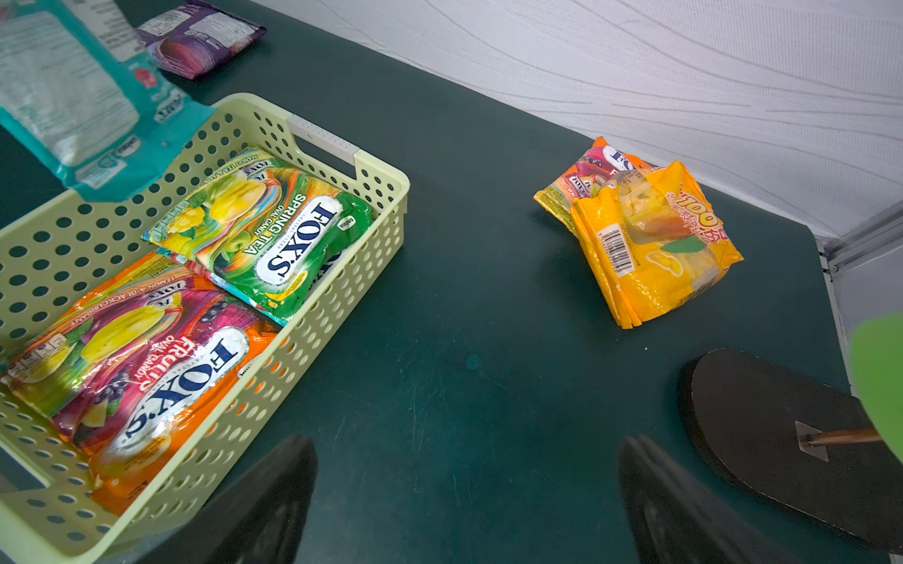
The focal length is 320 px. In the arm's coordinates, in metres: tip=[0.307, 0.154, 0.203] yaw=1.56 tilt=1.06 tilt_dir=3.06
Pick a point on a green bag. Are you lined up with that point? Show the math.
Green bag: pixel (274, 228)
Where the gripper would land, going straight down: (428, 484)
Gap right in the image ≈ -0.160 m
Gap up in the image ≈ 0.186 m
Image right, in the arm's axes = (cos(yaw), sin(yaw)) = (cos(1.56), sin(1.56)) = (0.011, 1.000)
Image up, in the arm's axes = (-sin(yaw), cos(yaw)) = (-1.000, 0.011)
Move = gap right * image right + gap up * image up = -0.160 * (0.011, 1.000) + 0.186 * (-1.000, 0.011) = (-0.188, -0.158) m
Target = tip + move = (0.307, 0.154) + (-0.188, -0.158) = (0.119, -0.004) m
Distance to move = sqrt((-0.188)^2 + (-0.158)^2) = 0.246 m
Lined up (within 0.02 m)? 0.246 >= 0.02, so no
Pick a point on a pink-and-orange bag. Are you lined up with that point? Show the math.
Pink-and-orange bag: pixel (146, 372)
Where the gripper would land, going straight down: (428, 484)
Gap right in the image ≈ -0.218 m
Gap up in the image ≈ 0.062 m
Image right, in the arm's axes = (cos(yaw), sin(yaw)) = (cos(1.56), sin(1.56)) = (0.011, 1.000)
Image up, in the arm's axes = (-sin(yaw), cos(yaw)) = (-1.000, 0.011)
Move = gap right * image right + gap up * image up = -0.218 * (0.011, 1.000) + 0.062 * (-1.000, 0.011) = (-0.064, -0.217) m
Target = tip + move = (0.307, 0.154) + (-0.064, -0.217) = (0.243, -0.063) m
Distance to move = sqrt((-0.064)^2 + (-0.217)^2) = 0.226 m
Lined up (within 0.02 m)? 0.226 >= 0.02, so no
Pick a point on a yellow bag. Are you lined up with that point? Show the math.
Yellow bag: pixel (654, 244)
Where the gripper would land, going straight down: (428, 484)
Gap right in the image ≈ 0.217 m
Gap up in the image ≈ 0.200 m
Image right, in the arm's axes = (cos(yaw), sin(yaw)) = (cos(1.56), sin(1.56)) = (0.011, 1.000)
Image up, in the arm's axes = (-sin(yaw), cos(yaw)) = (-1.000, 0.011)
Move = gap right * image right + gap up * image up = 0.217 * (0.011, 1.000) + 0.200 * (-1.000, 0.011) = (-0.198, 0.219) m
Target = tip + move = (0.307, 0.154) + (-0.198, 0.219) = (0.109, 0.373) m
Distance to move = sqrt((-0.198)^2 + 0.219^2) = 0.295 m
Lined up (within 0.02 m)? 0.295 >= 0.02, so no
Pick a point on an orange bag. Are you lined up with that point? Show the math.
Orange bag: pixel (591, 168)
Where the gripper would land, going straight down: (428, 484)
Gap right in the image ≈ 0.188 m
Gap up in the image ≈ 0.335 m
Image right, in the arm's axes = (cos(yaw), sin(yaw)) = (cos(1.56), sin(1.56)) = (0.011, 1.000)
Image up, in the arm's axes = (-sin(yaw), cos(yaw)) = (-1.000, 0.011)
Move = gap right * image right + gap up * image up = 0.188 * (0.011, 1.000) + 0.335 * (-1.000, 0.011) = (-0.333, 0.192) m
Target = tip + move = (0.307, 0.154) + (-0.333, 0.192) = (-0.026, 0.346) m
Distance to move = sqrt((-0.333)^2 + 0.192^2) = 0.384 m
Lined up (within 0.02 m)? 0.384 >= 0.02, so no
